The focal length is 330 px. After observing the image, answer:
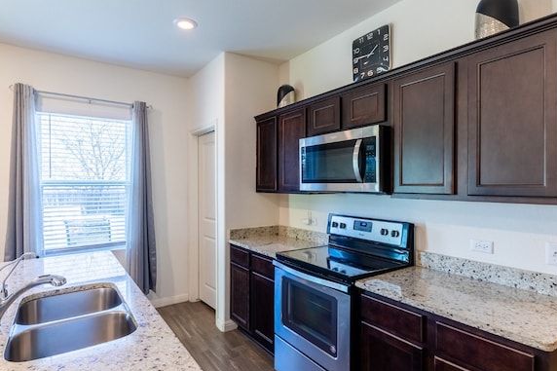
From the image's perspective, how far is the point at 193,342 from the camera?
3096mm

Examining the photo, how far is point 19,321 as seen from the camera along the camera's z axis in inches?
61.0

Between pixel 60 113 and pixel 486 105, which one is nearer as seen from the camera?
pixel 486 105

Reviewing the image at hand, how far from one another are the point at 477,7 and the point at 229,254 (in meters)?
2.77

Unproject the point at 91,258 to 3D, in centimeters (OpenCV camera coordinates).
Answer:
(-137, 53, 242)

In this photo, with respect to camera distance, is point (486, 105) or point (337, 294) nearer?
point (486, 105)

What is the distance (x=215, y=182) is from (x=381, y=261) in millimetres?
1939

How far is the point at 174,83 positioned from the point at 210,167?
3.85 ft

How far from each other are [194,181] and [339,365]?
9.37 ft

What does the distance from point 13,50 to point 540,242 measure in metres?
4.44

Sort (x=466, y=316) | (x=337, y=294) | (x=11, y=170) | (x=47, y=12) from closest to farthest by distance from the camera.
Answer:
(x=466, y=316)
(x=337, y=294)
(x=47, y=12)
(x=11, y=170)

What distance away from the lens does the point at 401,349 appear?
1.68 meters

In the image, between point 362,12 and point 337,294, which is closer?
point 337,294

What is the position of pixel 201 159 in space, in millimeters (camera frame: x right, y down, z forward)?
(-959, -324, 4113)

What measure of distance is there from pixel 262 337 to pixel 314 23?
2682mm

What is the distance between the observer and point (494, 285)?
1.80 meters

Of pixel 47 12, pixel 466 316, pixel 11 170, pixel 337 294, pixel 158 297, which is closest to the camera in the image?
pixel 466 316

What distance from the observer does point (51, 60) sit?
11.0ft

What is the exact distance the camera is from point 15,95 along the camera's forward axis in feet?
10.2

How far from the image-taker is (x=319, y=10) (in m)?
2.53

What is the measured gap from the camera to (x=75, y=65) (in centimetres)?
349

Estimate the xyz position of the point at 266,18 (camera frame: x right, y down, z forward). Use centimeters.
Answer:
(-10, -133, 267)

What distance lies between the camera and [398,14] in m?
2.43
